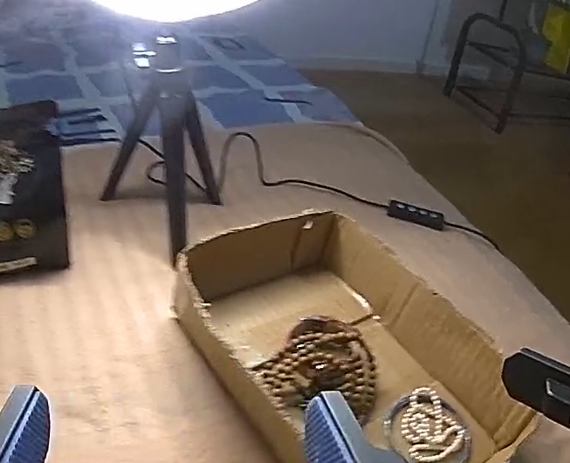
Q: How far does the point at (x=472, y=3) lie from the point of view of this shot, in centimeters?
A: 218.9
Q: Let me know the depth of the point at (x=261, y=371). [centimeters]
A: 39.4
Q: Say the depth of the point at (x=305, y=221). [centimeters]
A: 47.0
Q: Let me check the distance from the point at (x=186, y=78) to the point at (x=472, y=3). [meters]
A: 2.184
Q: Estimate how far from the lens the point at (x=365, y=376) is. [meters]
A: 0.398
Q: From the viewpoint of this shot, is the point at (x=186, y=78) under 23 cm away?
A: no
